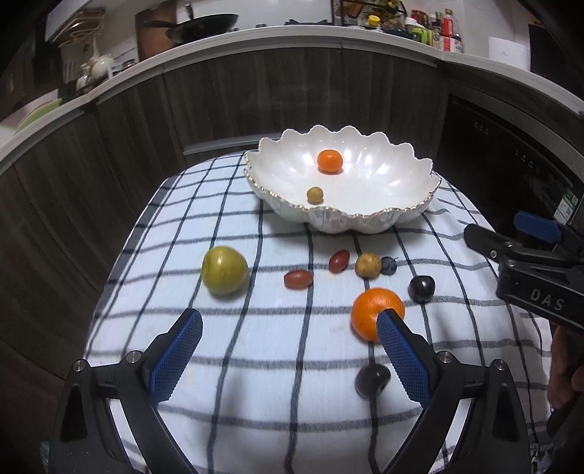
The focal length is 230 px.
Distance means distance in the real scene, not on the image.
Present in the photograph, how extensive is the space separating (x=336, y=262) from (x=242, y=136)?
66.3 cm

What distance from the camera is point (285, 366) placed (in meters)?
0.17

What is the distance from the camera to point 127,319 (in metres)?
0.20

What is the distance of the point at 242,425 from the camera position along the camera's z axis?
13.2 cm

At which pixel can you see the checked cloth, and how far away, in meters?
(255, 364), 0.171 meters

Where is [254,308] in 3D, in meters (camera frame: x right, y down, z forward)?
(-0.033, 0.059, 0.212)

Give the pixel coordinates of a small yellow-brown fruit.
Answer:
[314,194]

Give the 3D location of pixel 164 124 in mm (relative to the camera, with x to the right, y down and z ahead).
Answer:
(-456, -453, 635)

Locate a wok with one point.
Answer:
(204, 27)

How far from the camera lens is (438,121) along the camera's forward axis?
23.85 inches

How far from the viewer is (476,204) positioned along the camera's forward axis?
0.53 meters

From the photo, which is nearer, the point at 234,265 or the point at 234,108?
the point at 234,265

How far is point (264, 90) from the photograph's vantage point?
588 millimetres

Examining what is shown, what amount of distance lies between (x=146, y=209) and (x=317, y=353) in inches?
13.86

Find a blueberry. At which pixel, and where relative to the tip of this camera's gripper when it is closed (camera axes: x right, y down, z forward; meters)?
[388, 265], offset (0.107, -0.017, 0.093)

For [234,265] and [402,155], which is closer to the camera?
[234,265]

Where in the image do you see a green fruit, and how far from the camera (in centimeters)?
(224, 269), 20.0 centimeters

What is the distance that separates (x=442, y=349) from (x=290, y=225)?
233 millimetres

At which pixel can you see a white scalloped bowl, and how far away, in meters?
(397, 182), 0.328 meters

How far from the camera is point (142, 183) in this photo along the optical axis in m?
0.81

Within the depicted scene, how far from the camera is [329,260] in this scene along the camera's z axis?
23.7cm

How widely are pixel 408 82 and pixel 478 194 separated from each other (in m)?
0.44

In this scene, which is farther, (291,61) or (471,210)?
(291,61)
